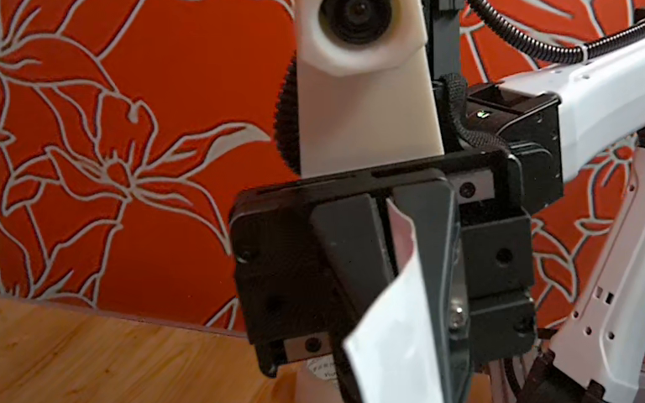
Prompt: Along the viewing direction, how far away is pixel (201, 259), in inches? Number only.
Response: 33.9

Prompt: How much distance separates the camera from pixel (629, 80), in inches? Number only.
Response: 12.9

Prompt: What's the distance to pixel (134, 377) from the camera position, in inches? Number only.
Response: 26.9

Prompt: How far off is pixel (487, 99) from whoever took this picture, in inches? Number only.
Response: 11.7

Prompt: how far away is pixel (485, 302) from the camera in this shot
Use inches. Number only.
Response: 7.4

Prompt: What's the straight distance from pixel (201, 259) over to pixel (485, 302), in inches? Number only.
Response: 28.0

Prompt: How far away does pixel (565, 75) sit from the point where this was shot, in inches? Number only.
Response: 12.5

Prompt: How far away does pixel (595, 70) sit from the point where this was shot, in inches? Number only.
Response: 12.8

